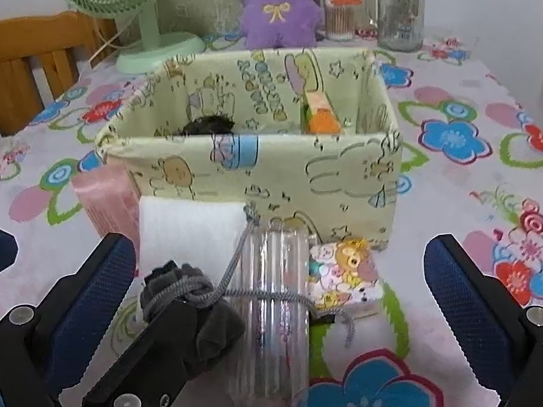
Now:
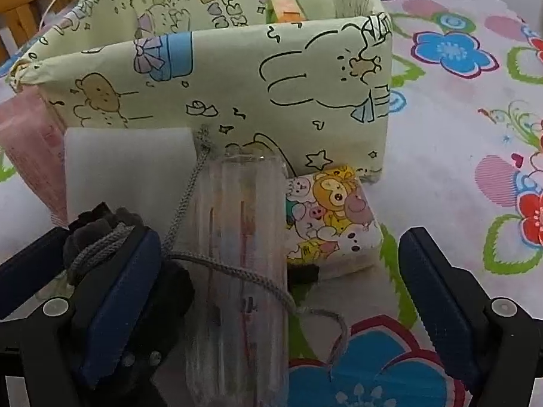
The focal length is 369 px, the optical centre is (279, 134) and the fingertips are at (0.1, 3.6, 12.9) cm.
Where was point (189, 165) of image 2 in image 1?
[240, 231]
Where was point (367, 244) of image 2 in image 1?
[373, 296]
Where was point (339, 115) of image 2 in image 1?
[359, 201]
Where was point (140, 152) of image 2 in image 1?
[204, 221]
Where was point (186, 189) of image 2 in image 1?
[236, 249]
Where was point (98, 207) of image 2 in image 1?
[168, 263]
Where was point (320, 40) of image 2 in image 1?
[351, 151]
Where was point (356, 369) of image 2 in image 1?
[362, 386]
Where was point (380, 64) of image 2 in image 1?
[393, 167]
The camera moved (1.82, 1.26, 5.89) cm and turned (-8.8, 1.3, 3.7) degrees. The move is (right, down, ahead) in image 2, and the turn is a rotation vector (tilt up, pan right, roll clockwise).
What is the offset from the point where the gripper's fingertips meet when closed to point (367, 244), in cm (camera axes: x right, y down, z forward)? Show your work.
In image 1: (373, 296)
Lens distortion: too large to triangulate
Depth by eye: about 14.9 cm
Right of the camera: about 3.7 cm
Down from the camera: about 4.7 cm
From the fingertips = (right, down, depth) - fingertips = (3.7, 4.7, 14.9) - (0.1, 3.6, 12.9) = (3.6, 1.1, 2.0) cm
Between the fingers? no
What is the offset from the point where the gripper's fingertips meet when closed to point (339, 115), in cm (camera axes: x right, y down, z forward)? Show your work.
In image 1: (359, 201)
Lens distortion: too large to triangulate
Depth by eye: about 16.7 cm
Right of the camera = (x - centre x) * depth / focal length = (339 - 279) * 16.7 / 369 = 2.7 cm
Down from the camera = (y - centre y) * depth / focal length = (115 - 134) * 16.7 / 369 = -0.9 cm
From the fingertips = (right, down, depth) - fingertips = (2.7, -0.9, 16.7) - (0.1, 3.6, 12.9) = (2.6, -4.5, 3.8) cm
Between the fingers? no
